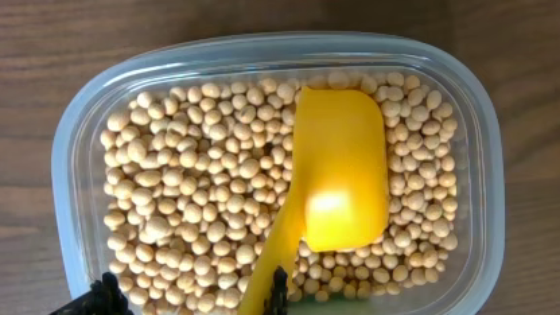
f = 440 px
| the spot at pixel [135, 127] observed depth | 16.6 cm |
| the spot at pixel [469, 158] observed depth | 15.6 cm |
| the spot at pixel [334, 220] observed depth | 15.1 cm |
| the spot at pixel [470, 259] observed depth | 15.9 cm |
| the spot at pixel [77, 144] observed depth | 16.0 cm |
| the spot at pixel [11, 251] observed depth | 24.0 cm |
